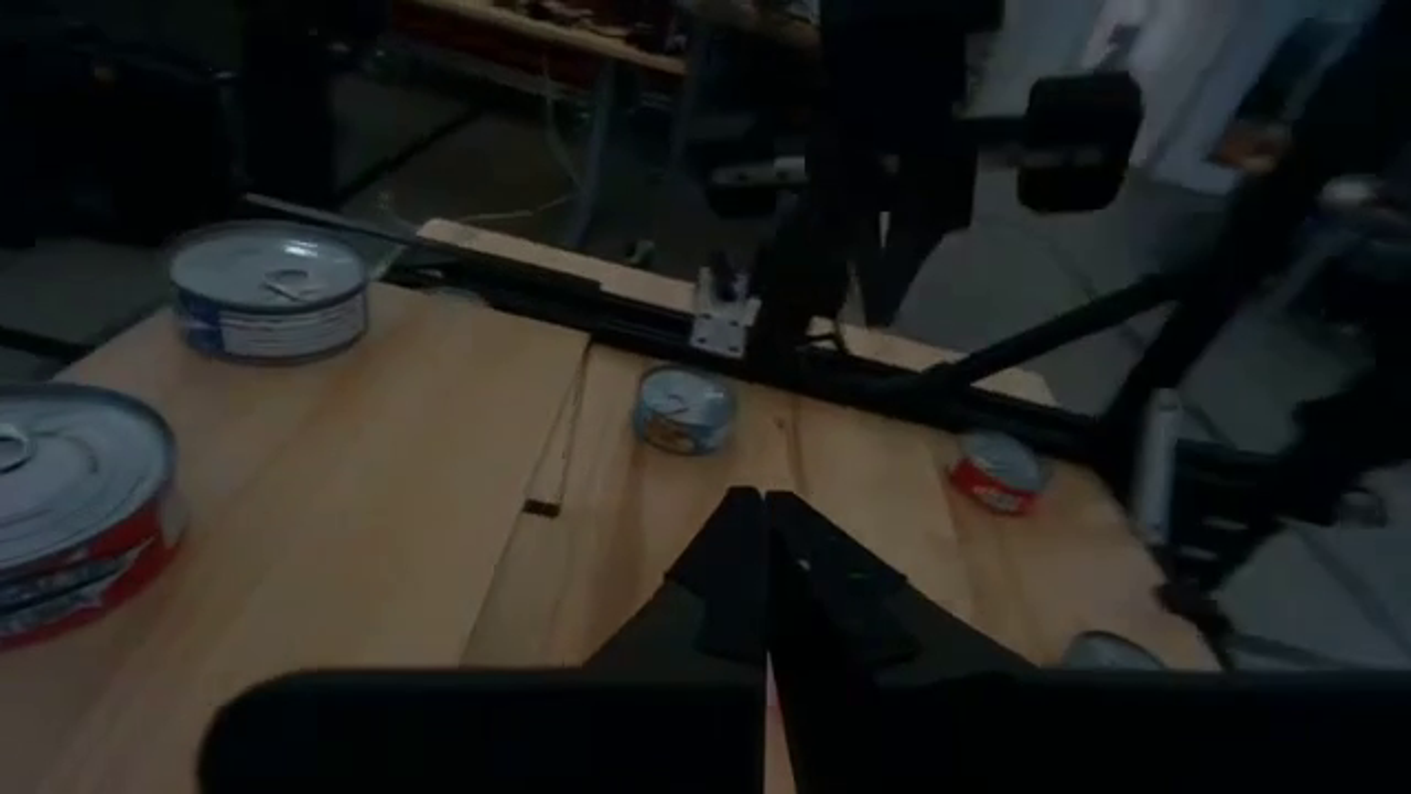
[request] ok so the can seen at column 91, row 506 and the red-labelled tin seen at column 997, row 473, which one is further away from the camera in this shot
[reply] The red-labelled tin is farther.
